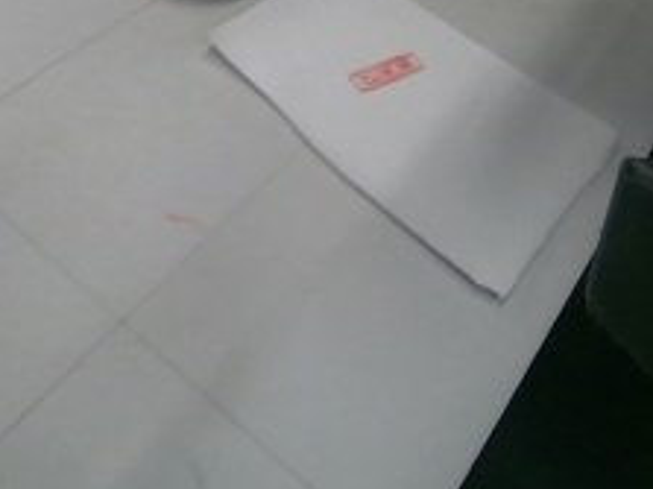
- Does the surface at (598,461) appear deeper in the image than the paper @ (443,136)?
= no
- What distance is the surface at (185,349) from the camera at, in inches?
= 7.5
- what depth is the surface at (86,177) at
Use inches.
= 8.2
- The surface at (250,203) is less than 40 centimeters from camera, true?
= yes
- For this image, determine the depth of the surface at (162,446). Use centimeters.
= 17.4
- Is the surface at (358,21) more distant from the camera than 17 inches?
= no
